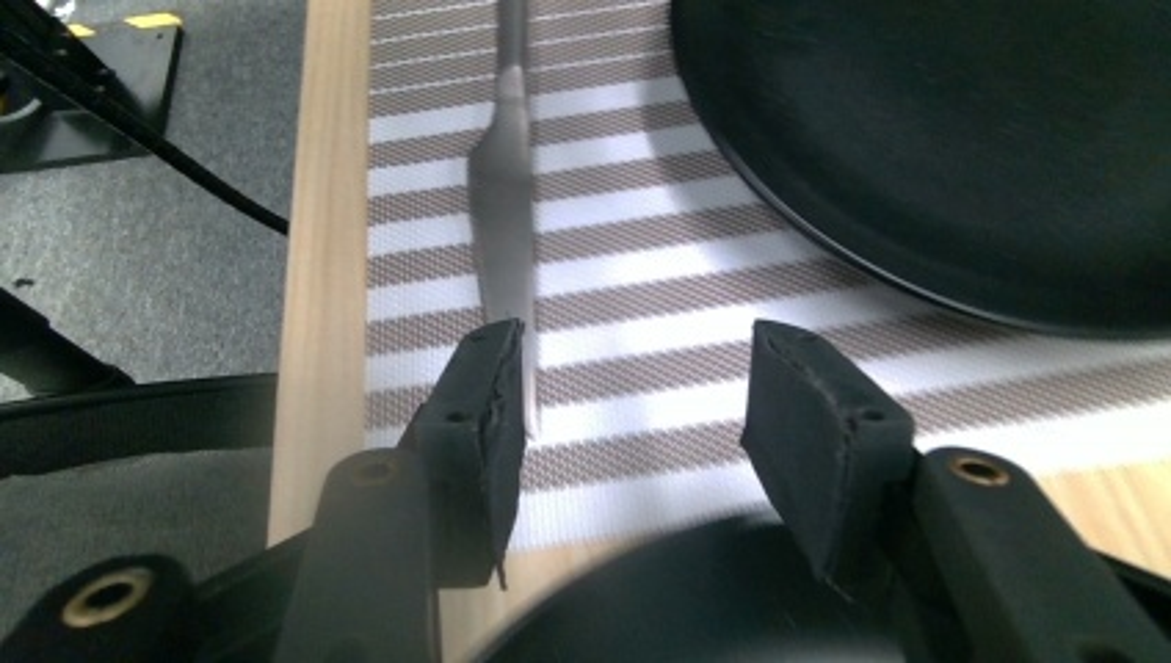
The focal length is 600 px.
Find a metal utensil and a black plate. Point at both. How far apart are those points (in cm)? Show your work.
Metal utensil: at (501, 153), depth ~ 20.0 cm
Black plate: at (945, 131), depth ~ 18.8 cm
Gap in the image plane ~ 14.2 cm
Depth gap = 20.0 - 18.8 = 1.2 cm
Straight-line distance = sqrt(gap in the image plane**2 + depth gap**2) = sqrt(14.2**2 + 1.2**2) = 14.3 cm
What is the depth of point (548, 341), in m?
0.18
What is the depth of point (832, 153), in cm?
18.6
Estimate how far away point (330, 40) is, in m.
0.23
